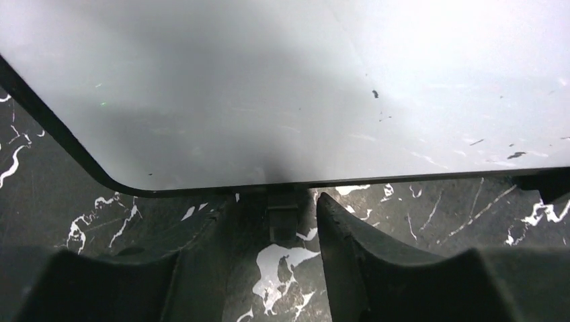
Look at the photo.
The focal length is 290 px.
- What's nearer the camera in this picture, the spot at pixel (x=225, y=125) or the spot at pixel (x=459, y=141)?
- The spot at pixel (x=225, y=125).
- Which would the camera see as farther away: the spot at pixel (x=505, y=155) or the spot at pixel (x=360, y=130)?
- The spot at pixel (x=505, y=155).
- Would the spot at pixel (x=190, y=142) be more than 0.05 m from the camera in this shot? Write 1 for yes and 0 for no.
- 1
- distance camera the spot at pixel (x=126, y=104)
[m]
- 0.079 m.
